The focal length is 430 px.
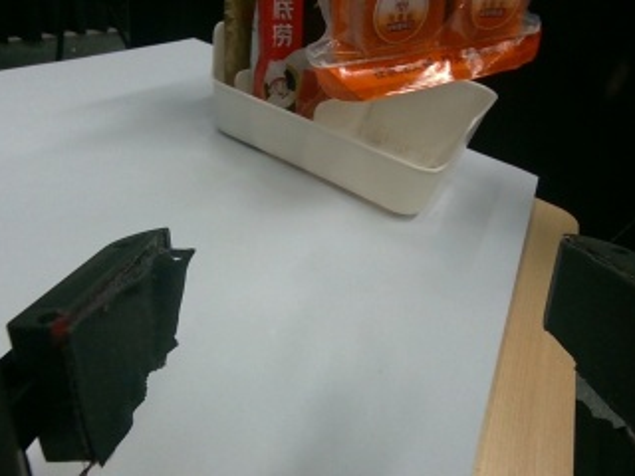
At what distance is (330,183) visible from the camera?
1.253 ft

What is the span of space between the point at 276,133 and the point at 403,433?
256mm

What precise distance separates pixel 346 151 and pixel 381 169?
32 mm

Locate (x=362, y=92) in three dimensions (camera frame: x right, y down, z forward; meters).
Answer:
(0.031, -0.102, 0.301)

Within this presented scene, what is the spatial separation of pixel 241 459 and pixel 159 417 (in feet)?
0.132

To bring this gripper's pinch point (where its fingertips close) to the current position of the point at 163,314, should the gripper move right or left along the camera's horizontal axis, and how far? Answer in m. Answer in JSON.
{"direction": "left", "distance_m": 0.040}

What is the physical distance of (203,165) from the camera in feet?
1.181

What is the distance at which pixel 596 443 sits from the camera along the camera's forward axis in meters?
0.072

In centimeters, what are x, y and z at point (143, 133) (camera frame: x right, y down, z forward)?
(-15.3, -9.2, 37.9)

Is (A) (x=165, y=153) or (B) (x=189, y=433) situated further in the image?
(A) (x=165, y=153)

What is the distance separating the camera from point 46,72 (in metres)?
0.435

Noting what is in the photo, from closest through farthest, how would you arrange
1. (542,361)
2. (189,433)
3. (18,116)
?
(189,433), (542,361), (18,116)

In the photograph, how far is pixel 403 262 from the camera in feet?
1.040

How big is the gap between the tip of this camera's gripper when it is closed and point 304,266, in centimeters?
17.7

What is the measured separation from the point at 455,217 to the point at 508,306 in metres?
0.106

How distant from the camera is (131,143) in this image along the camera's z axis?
0.363 m

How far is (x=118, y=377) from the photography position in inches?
2.69

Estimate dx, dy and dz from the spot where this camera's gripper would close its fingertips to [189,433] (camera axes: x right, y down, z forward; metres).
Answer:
(-0.066, 0.077, 0.073)

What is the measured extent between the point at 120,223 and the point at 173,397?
134 millimetres

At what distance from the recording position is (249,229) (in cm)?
30.7

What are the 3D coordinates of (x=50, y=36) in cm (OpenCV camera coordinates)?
(-132.9, -100.3, 214.0)

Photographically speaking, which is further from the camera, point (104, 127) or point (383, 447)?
point (104, 127)

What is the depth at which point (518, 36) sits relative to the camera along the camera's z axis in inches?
13.08

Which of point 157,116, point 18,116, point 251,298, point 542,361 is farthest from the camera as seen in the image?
point 157,116

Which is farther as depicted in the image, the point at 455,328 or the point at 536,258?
the point at 536,258

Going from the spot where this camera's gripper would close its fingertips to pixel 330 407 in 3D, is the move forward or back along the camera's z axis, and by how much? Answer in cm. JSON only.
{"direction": "forward", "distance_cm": 9.8}

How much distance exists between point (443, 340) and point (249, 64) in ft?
0.940
